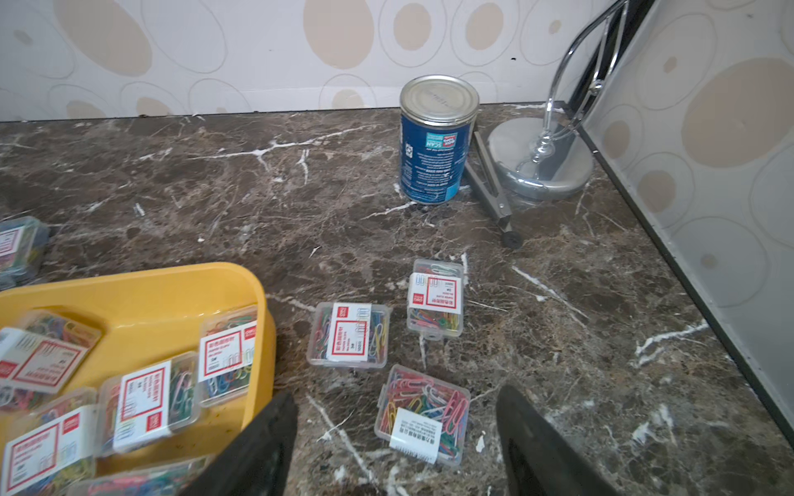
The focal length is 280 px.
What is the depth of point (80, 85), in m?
0.45
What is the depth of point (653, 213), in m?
0.41
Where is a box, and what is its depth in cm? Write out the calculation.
Pixel: (425, 411)
Endpoints: (378, 400), (465, 432)
Size in the image = sqrt((465 - 378)^2 + (432 - 400)^2) = 93 px
Real size: about 7.0 cm
Depth = focal length * real size / size in the image = 280 * 7.0 / 93 = 21.1 cm
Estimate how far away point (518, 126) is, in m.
0.41
